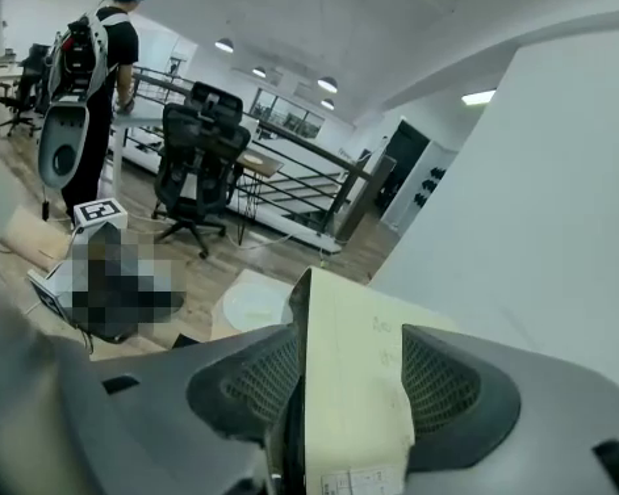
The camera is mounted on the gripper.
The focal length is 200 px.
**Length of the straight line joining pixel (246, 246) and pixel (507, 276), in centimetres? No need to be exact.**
174 cm.

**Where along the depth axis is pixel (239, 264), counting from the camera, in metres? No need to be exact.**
1.55 m.

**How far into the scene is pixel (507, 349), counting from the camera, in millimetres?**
54 mm.

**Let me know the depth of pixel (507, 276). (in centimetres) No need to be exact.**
36 cm.

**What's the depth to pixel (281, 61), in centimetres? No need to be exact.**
406 cm.

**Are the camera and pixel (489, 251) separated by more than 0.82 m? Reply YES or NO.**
NO.

